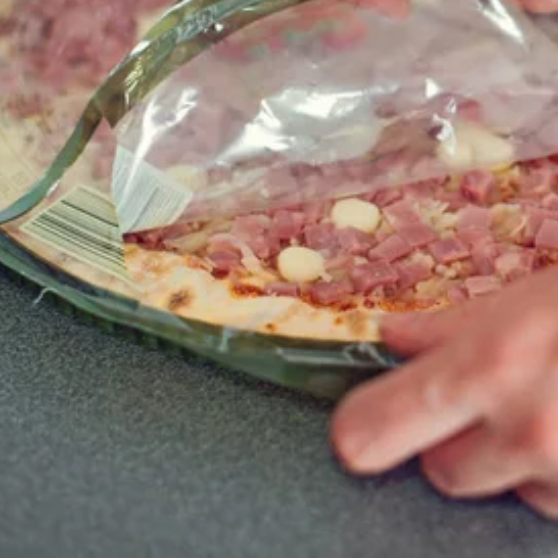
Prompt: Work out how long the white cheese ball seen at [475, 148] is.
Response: 2.3 cm

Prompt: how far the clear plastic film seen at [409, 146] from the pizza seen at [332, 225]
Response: 3.8 cm

